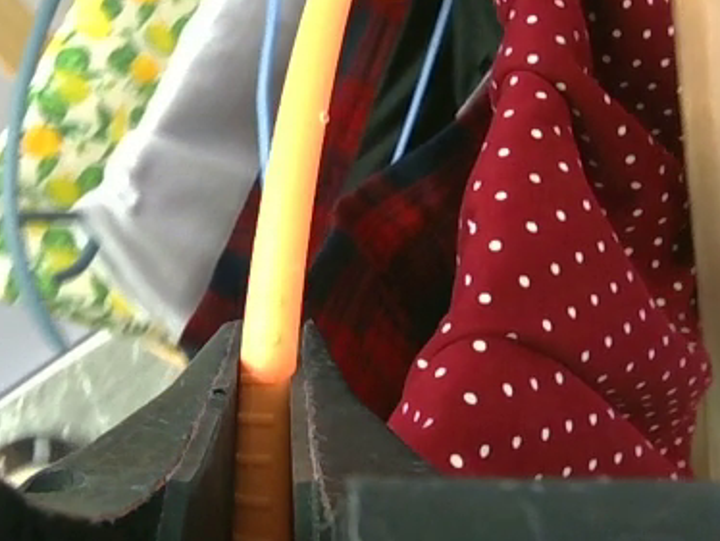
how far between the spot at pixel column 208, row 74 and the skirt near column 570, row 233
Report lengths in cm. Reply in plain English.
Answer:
From the spot at pixel column 208, row 74 to the skirt near column 570, row 233 it is 26 centimeters.
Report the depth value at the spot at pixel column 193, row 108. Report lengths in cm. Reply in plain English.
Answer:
The spot at pixel column 193, row 108 is at a depth of 41 centimeters.
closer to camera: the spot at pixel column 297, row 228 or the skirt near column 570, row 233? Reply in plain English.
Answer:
When the spot at pixel column 297, row 228 and the skirt near column 570, row 233 are compared by distance to the camera, the closer is the spot at pixel column 297, row 228.
